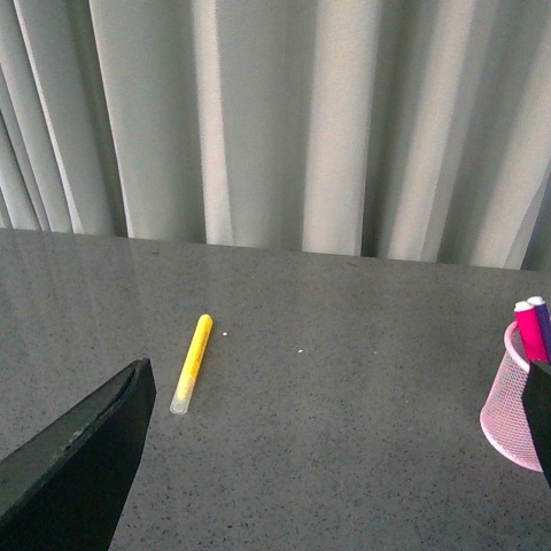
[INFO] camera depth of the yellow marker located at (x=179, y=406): 0.410 meters
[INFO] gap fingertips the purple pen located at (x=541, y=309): 0.303 meters
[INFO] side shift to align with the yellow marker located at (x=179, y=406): 0.110 meters to the left
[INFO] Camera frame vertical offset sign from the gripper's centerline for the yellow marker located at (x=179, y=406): Down
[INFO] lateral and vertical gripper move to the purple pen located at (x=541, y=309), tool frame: 0.180 meters to the right, 0.121 meters down
